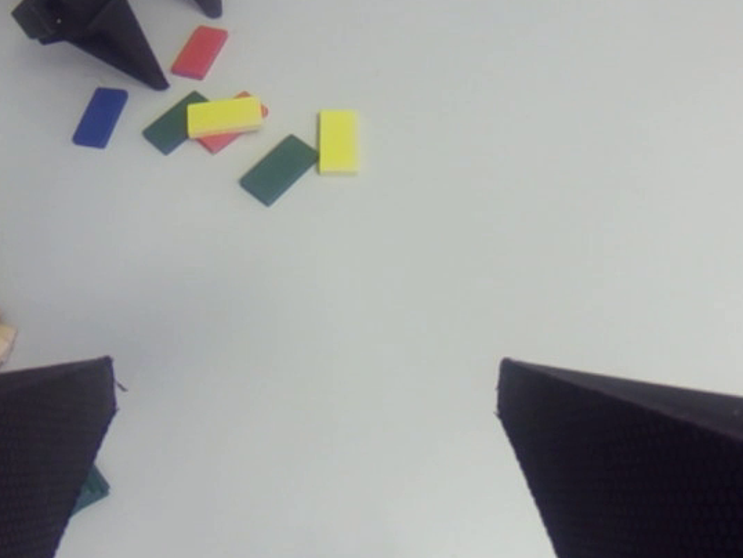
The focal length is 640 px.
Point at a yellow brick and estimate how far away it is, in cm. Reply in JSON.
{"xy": [224, 115], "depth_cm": 35.3}
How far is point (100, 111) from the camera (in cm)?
36.5
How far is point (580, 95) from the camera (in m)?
0.38
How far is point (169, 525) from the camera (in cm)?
25.0
